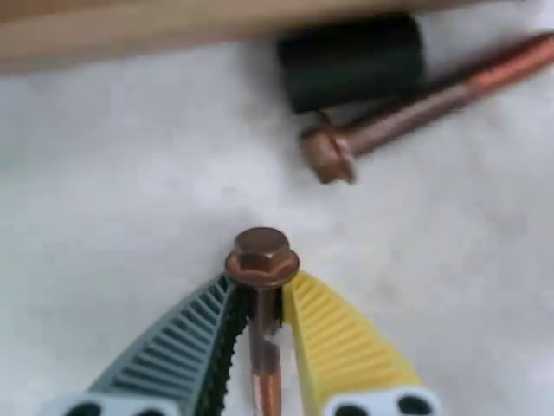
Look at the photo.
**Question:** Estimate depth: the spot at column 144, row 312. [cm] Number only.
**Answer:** 16.3

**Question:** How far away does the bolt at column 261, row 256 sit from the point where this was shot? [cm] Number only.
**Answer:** 11.4

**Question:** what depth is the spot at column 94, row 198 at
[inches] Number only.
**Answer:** 6.1

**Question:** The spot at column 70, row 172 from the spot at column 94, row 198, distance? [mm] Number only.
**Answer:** 13

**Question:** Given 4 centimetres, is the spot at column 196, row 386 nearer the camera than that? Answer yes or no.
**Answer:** no

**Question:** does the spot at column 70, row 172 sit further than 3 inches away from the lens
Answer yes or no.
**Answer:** yes

